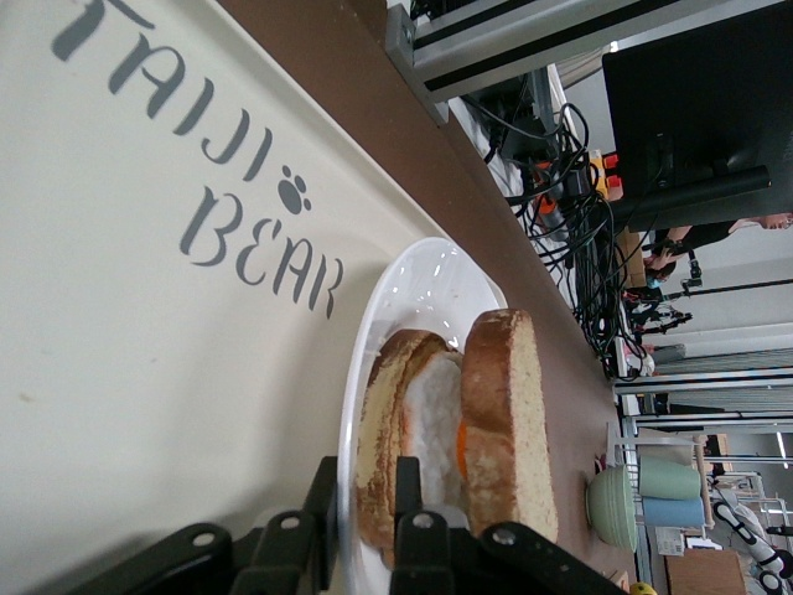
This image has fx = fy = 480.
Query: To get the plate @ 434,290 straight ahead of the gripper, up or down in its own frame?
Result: up
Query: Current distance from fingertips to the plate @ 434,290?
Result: approximately 12.4 centimetres
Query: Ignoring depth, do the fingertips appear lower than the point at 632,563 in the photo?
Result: no
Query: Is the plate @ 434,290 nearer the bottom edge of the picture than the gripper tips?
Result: no
